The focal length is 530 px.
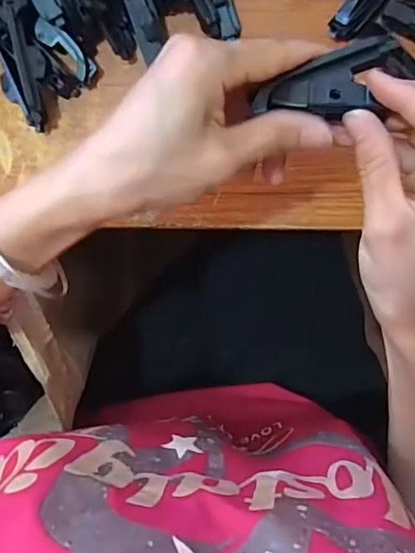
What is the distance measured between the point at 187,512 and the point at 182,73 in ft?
0.560

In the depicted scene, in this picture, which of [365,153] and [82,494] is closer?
[82,494]

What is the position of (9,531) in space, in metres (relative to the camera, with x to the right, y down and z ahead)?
(-0.066, 0.085, 0.185)

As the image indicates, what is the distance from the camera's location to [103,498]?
20.3 cm

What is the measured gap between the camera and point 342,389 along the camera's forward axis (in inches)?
16.23

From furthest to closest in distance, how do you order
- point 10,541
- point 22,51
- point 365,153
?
point 22,51 → point 365,153 → point 10,541

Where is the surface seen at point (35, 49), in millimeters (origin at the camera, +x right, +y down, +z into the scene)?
(-110, -145, 334)

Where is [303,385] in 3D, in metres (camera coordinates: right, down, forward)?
(0.078, 0.087, 0.428)

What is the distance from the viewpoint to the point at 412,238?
0.227 m

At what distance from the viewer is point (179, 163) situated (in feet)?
0.714

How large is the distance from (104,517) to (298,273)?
0.285 m

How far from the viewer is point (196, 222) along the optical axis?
0.354 metres

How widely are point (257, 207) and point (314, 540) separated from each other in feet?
0.686

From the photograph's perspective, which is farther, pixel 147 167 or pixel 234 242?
pixel 234 242

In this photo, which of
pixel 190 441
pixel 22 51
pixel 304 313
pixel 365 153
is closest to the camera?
pixel 365 153

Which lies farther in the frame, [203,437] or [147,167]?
[203,437]

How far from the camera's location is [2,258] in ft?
0.775

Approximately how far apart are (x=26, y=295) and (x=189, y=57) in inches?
7.67

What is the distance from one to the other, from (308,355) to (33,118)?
27.1 cm

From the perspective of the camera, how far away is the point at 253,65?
0.722 feet

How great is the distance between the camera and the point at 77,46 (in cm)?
33.9

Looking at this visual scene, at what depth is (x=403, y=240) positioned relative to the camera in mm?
229

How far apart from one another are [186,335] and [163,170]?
268 mm
